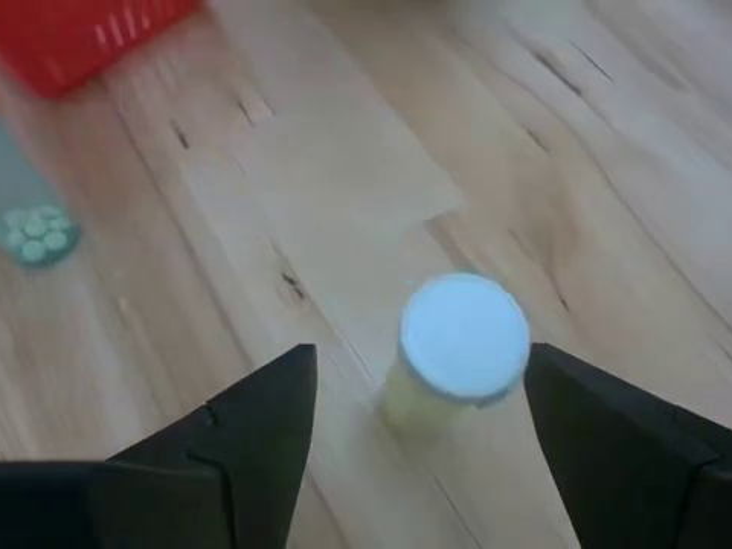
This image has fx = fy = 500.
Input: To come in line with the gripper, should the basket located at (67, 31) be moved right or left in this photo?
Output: Right
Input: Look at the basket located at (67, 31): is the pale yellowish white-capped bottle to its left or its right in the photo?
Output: Right
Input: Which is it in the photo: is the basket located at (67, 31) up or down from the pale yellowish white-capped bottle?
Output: Up
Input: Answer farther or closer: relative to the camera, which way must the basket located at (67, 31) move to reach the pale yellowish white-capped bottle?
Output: Closer
